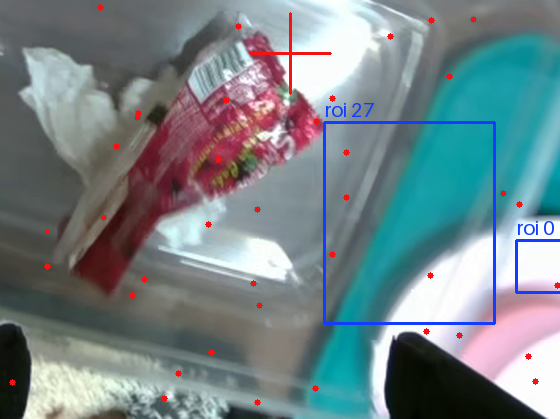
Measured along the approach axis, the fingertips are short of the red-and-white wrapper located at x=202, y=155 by 0.133 metres.
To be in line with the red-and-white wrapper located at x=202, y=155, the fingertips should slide 0.004 metres left.
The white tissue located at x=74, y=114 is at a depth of 0.252 metres.
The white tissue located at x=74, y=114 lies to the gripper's left.
